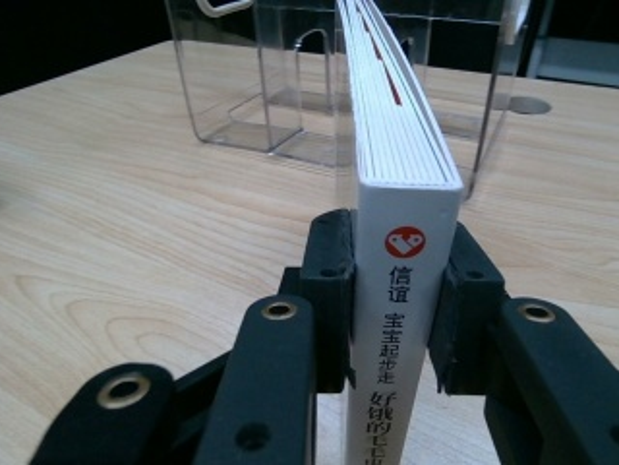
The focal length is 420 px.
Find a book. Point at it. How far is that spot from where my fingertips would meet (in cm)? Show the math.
Where the fingertips would meet: at (380, 256), depth ≈ 11.2 cm
Book: at (409, 181), depth ≈ 6.9 cm
Ahead = object depth − fingertip depth = 6.9 − 11.2 = -4.3 cm
Right of the fingertips ≈ 0.1 cm
Down from the fingertips ≈ -1.5 cm
Distance = √(ahead² + right² + down²) = √((-4.3)² + 0.1² + (-1.5)²) = 4.6 cm
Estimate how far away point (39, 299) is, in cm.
22.3
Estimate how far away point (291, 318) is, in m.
0.069
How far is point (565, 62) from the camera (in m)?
1.571
